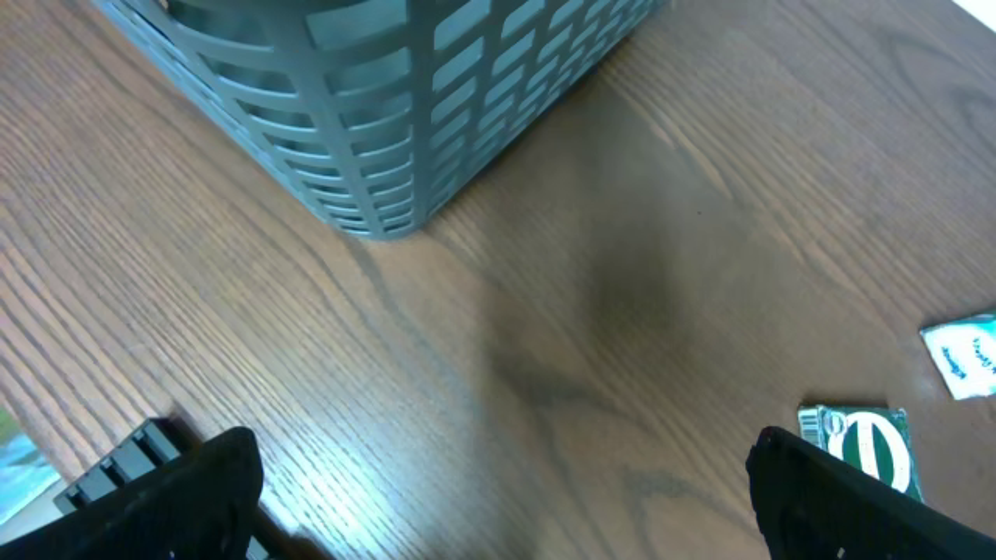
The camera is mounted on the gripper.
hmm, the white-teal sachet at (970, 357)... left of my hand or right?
right
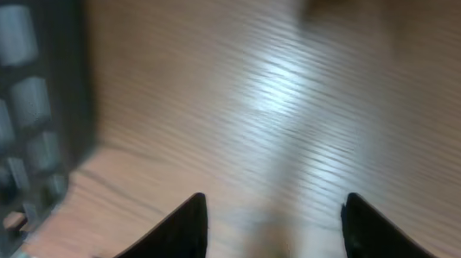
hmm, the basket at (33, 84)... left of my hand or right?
left
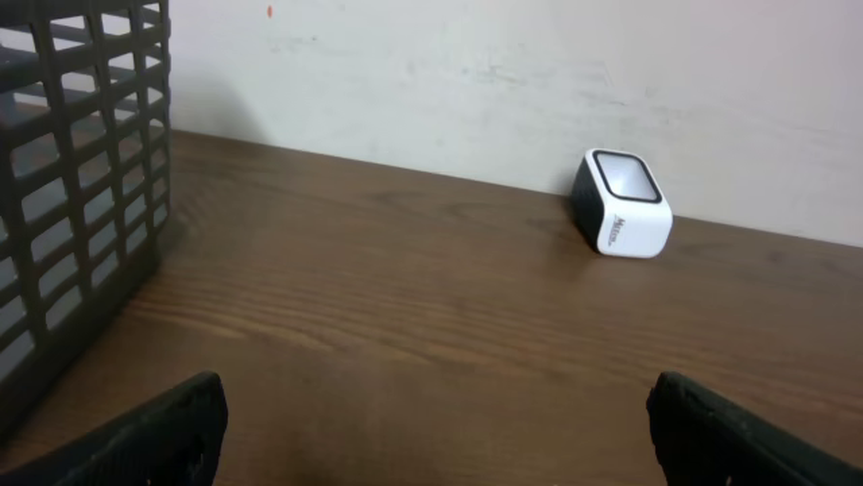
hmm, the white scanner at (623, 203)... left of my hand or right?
right
